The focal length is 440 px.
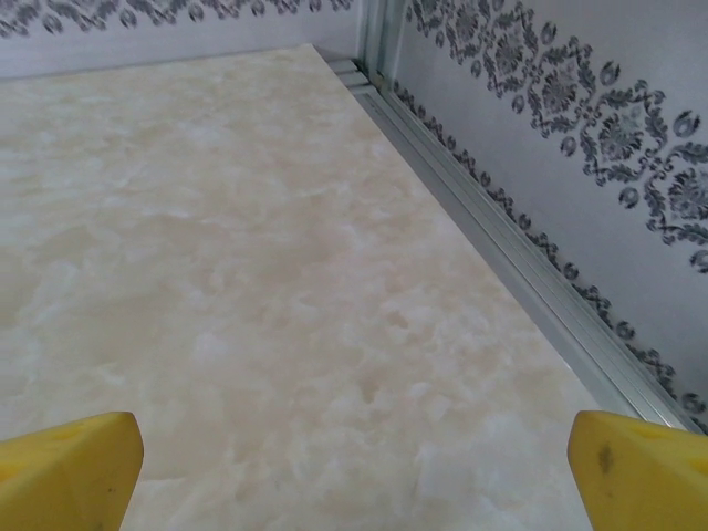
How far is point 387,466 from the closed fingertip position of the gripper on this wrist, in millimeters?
130

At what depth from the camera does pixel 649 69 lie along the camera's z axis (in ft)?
0.819

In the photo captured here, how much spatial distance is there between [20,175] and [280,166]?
18.5 centimetres

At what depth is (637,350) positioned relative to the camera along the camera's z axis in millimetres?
307

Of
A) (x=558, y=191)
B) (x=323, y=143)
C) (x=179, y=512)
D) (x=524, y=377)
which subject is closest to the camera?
(x=179, y=512)

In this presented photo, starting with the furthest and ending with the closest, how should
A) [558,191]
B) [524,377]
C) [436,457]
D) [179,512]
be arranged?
[558,191] → [524,377] → [436,457] → [179,512]

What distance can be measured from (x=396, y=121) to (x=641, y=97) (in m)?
0.227

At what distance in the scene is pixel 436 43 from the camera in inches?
16.57

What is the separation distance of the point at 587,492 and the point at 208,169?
0.315 metres

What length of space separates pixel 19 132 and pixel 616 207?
1.471ft

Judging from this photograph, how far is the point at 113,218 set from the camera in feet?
0.956

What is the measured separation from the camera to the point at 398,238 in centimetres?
30.4

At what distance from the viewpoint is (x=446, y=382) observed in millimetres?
239

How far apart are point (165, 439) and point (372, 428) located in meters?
0.100

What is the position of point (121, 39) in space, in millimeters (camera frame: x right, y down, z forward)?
(-215, -213, 396)

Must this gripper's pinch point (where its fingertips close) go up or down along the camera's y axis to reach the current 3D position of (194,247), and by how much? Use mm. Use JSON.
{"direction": "up", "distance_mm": 50}

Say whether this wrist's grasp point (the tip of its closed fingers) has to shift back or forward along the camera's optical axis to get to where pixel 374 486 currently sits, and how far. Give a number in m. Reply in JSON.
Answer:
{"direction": "forward", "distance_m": 0.109}

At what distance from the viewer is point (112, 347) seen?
0.234 meters

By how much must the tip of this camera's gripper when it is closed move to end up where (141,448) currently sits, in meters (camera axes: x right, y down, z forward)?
(-0.047, 0.004, 0.001)

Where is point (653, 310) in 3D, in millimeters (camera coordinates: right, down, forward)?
(201, 27, 289)

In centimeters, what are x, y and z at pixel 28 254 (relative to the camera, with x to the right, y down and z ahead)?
(-20.2, -0.9, 26.6)

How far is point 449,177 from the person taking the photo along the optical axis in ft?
1.297

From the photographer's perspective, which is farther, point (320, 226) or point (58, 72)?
point (58, 72)

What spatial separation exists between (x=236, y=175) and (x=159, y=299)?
0.390 feet

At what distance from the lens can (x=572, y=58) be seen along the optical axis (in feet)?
0.961

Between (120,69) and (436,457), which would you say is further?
(120,69)

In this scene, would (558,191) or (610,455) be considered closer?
(610,455)
